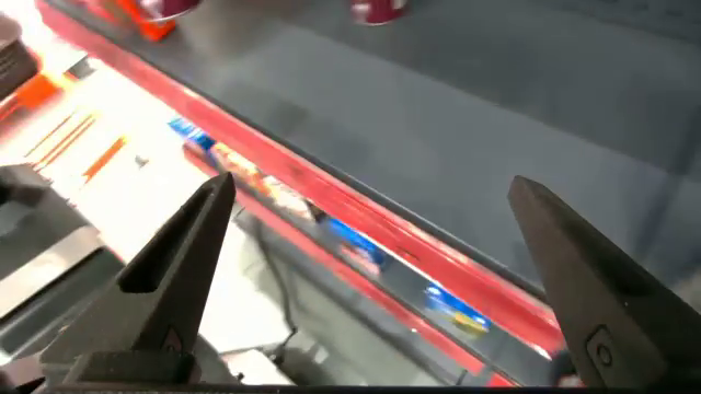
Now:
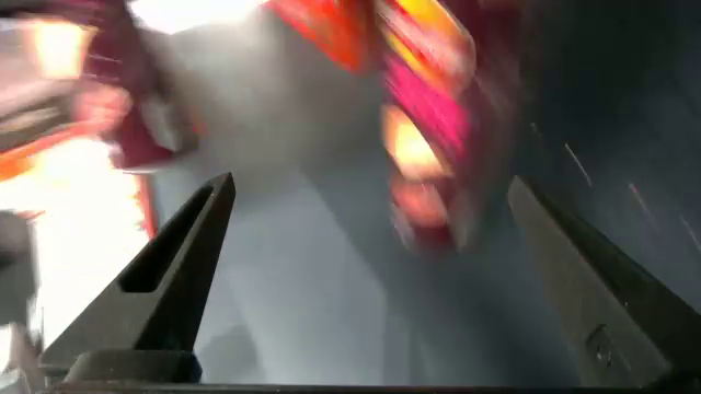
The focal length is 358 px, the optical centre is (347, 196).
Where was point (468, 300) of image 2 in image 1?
[416, 31]
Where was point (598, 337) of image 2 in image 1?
on the gripper
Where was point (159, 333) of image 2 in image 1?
on the gripper
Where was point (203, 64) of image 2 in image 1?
out of view
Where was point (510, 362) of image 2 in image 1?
[452, 48]
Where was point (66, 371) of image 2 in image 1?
on the gripper
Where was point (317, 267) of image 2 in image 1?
[311, 52]
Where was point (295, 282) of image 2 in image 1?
[301, 65]
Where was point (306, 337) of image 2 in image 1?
[325, 86]
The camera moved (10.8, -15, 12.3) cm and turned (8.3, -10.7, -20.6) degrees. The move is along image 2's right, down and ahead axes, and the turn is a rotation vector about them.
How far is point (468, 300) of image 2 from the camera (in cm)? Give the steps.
In image 1: (416, 31)
Lens distortion: small
Without the rotation = (416, 31) rotated by (-8.3, 10.7, 20.6) degrees = (529, 127)
Parallax in y = 127 - 300 = -173 px
Pixels from centre = 127 - 196 = -69 px
Depth = (focal length * move down - pixels from centre * move ahead) / parallax = (358 * (-15) - (-69) * 12.3) / (-173) = (-5370 - (-848.7)) / (-173) = -4521.3 / (-173) = 26.1 cm
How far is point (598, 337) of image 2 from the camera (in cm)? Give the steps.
In image 1: it moves with the camera, so can't triangulate
Depth: about 7.9 cm
